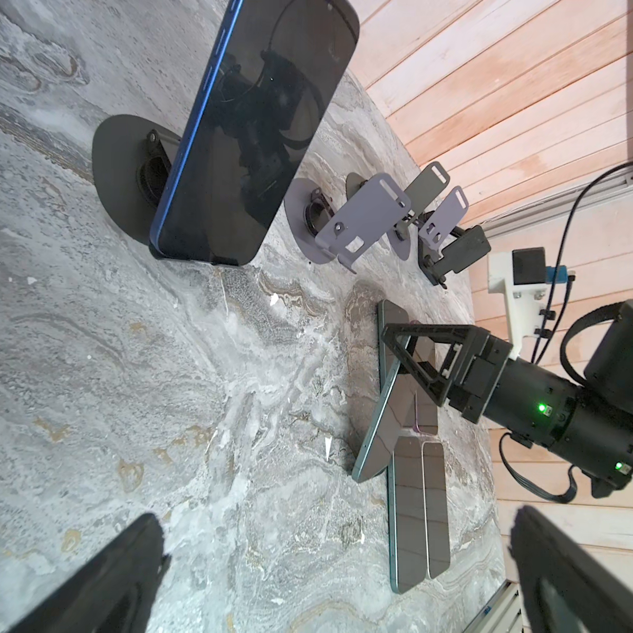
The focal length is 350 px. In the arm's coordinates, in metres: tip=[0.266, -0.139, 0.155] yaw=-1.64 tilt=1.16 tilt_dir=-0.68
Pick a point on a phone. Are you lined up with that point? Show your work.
Phone: at (285, 45)
Spot straight below the gripper: (109, 504)
Gap right in the image ~ -0.016 m (as if seen from straight overhead; perspective puts the point's pixel right of the landing spot)
Gap up in the image ~ 0.182 m
Image right, in the arm's axes = (cos(yaw), sin(yaw)) = (cos(-1.64), sin(-1.64)) = (-0.069, -0.998)
Image up, in the arm's axes = (-sin(yaw), cos(yaw)) = (0.998, -0.069)
Move = gap right * image right + gap up * image up = -0.016 * (-0.069, -0.998) + 0.182 * (0.998, -0.069) = (0.183, 0.003) m
Target = tip + move = (0.266, -0.139) + (0.183, 0.003) = (0.449, -0.136) m
Distance to move = sqrt(0.183**2 + 0.003**2) = 0.183 m
Lined up (within 0.02 m)? 0.183 >= 0.02, so no
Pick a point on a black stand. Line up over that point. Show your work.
Black stand: at (133, 143)
Spot straight below the gripper: (109, 504)
Gap right in the image ~ -0.032 m (as if seen from straight overhead; perspective puts the point's pixel right of the landing spot)
Gap up in the image ~ 0.187 m
Image right, in the arm's axes = (cos(yaw), sin(yaw)) = (cos(-1.64), sin(-1.64)) = (-0.069, -0.998)
Image up, in the arm's axes = (-sin(yaw), cos(yaw)) = (0.998, -0.069)
Move = gap right * image right + gap up * image up = -0.032 * (-0.069, -0.998) + 0.187 * (0.998, -0.069) = (0.189, 0.019) m
Target = tip + move = (0.266, -0.139) + (0.189, 0.019) = (0.455, -0.120) m
Distance to move = sqrt(0.189**2 + 0.019**2) = 0.190 m
Lined up already (within 0.02 m)? 0.190 >= 0.02, so no
